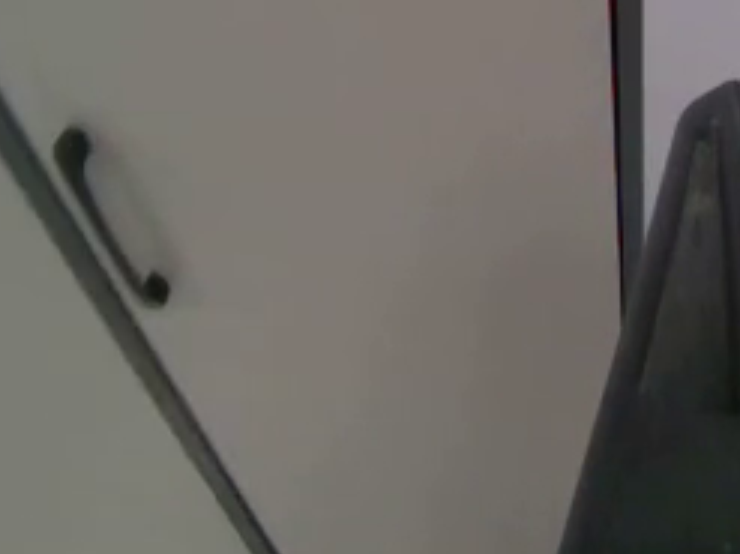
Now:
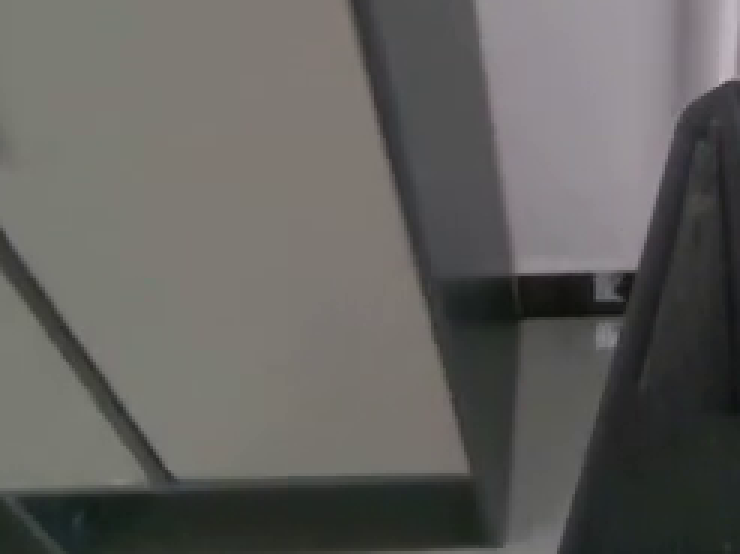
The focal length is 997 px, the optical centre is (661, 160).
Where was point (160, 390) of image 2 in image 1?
[313, 524]
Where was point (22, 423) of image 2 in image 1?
out of view
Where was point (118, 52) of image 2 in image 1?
[337, 193]
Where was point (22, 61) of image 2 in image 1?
[223, 202]
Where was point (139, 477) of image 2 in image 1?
out of view
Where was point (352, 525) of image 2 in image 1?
out of view
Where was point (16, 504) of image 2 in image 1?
out of view
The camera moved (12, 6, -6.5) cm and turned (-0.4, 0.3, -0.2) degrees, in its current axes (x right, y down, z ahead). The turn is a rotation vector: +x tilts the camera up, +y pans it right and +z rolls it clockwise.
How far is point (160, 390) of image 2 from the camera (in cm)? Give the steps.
Match in image 1: (313, 524)
Lens distortion: small
With the camera's turn undone = (313, 524) rotated by (0.4, -0.3, 0.2) degrees = (307, 516)
Shift in x = 307 - 160 = 147 px
Pixels from centre = 307 - 661 = -354 px
Depth = (focal length * move right - pixels from centre * move ahead) / shift = (997 * 12 - (-354) * (-6.5)) / 147 = (11964 - 2301) / 147 = 9663 / 147 = 65.7 cm
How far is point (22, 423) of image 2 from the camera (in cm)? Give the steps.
Match in image 1: out of view, so can't triangulate
Depth: about 68.3 cm
